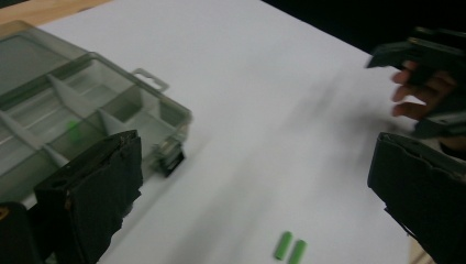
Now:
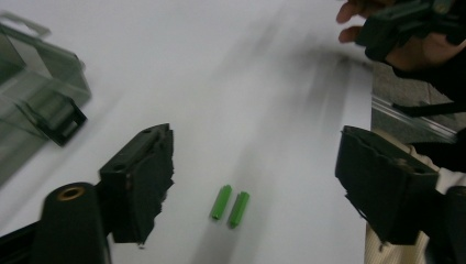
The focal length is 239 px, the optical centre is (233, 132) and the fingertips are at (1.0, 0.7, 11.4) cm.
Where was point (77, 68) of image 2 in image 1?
[187, 120]
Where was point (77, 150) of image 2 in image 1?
[175, 182]
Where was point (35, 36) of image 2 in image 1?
[160, 90]
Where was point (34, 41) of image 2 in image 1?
[159, 94]
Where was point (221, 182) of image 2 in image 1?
[282, 227]
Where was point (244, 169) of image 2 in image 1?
[302, 219]
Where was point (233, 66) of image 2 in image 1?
[296, 124]
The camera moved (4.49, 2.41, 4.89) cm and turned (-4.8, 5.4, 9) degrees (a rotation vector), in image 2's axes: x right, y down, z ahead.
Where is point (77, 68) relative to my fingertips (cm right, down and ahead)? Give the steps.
Same point in image 1: (187, 120)
Lens distortion: small
With the camera's turn undone = (187, 120) rotated by (4.8, -5.4, -9) degrees = (160, 109)
Shift in x = 160 − 77 = 83 px
Pixels from centre = 160 − 233 = -73 px
Depth = (focal length × move right − pixels from centre × move ahead) / shift = (239 × 4.49 − (-73) × 4.89) / 83 = (1073.11 − (-356.97)) / 83 = 1430.08 / 83 = 17.2 cm
Right of the camera = (x − centre x) × depth / focal length = (77 − 233) × 17.2 / 239 = -11.2 cm
Down from the camera = (y − centre y) × depth / focal length = (68 − 132) × 17.2 / 239 = -4.6 cm
From the fingertips = (right, down, depth) − fingertips = (-11.2, -4.6, 17.2) − (1.0, 0.7, 11.4) = (-12.2, -5.3, 5.8) cm
Would the fingertips close on that exact spot? no
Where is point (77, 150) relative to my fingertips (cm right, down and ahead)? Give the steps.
Same point in image 1: (175, 182)
Lens distortion: small
With the camera's turn undone = (175, 182) rotated by (4.8, -5.4, -9) degrees = (159, 173)
Shift in x = 159 − 77 = 82 px
Pixels from centre = 159 − 233 = -74 px
Depth = (focal length × move right − pixels from centre × move ahead) / shift = (239 × 4.49 − (-74) × 4.89) / 82 = (1073.11 − (-361.86)) / 82 = 1434.97 / 82 = 17.5 cm
Right of the camera = (x − centre x) × depth / focal length = (77 − 233) × 17.5 / 239 = -11.4 cm
Down from the camera = (y − centre y) × depth / focal length = (150 − 132) × 17.5 / 239 = 1.3 cm
From the fingertips = (right, down, depth) − fingertips = (-11.4, 1.3, 17.5) − (1.0, 0.7, 11.4) = (-12.4, 0.6, 6.1) cm
Would the fingertips close on that exact spot? no
